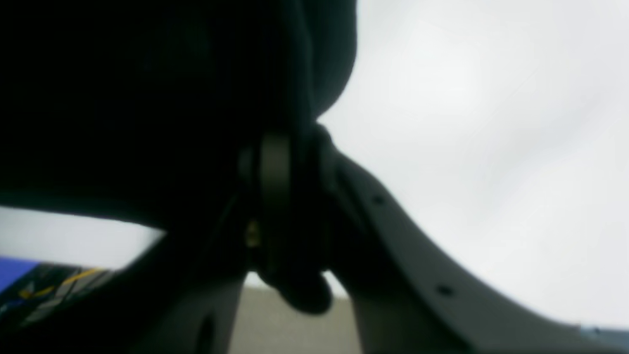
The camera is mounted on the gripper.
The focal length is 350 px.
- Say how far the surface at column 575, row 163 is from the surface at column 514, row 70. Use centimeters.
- approximately 6.2 cm
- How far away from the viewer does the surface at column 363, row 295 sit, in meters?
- approximately 0.079 m
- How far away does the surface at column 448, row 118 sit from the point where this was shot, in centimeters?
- approximately 17.0 cm
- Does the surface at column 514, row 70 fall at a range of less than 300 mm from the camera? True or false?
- true
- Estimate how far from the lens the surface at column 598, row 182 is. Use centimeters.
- approximately 18.9 cm
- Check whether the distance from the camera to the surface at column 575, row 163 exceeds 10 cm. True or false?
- true
